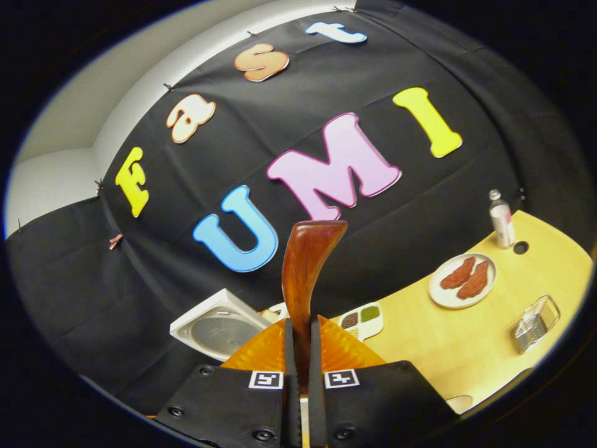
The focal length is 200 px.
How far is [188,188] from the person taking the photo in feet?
2.401

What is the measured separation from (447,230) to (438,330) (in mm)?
427

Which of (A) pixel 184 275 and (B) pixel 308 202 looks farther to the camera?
(A) pixel 184 275

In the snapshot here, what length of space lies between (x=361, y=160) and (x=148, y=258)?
104.0 centimetres

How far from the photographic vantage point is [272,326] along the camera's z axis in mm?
117

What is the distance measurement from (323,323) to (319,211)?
57.0cm

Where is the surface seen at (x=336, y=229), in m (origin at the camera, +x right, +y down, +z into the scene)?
(0.019, 0.003, 0.103)

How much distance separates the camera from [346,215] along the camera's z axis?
2.162ft

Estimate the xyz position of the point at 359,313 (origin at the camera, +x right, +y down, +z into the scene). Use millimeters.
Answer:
(206, 342, 593)

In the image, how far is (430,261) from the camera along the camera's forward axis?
2.088ft

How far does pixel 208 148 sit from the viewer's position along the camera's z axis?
0.680 metres

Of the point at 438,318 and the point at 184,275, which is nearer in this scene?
the point at 438,318

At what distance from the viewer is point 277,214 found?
2.303 feet

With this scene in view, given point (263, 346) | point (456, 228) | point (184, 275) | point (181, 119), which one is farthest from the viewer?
point (184, 275)

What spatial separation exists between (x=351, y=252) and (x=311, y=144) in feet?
1.451

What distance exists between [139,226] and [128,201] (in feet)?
0.545

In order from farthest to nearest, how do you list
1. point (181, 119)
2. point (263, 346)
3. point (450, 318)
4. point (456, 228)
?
1. point (181, 119)
2. point (456, 228)
3. point (450, 318)
4. point (263, 346)

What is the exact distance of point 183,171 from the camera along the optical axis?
721 millimetres

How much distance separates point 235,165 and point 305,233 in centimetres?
66.8

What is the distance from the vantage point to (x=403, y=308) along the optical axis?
0.493 meters

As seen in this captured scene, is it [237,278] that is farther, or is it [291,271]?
[237,278]

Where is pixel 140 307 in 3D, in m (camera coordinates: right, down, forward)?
(-0.903, 0.528, 0.781)

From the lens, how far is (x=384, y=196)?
2.022 ft
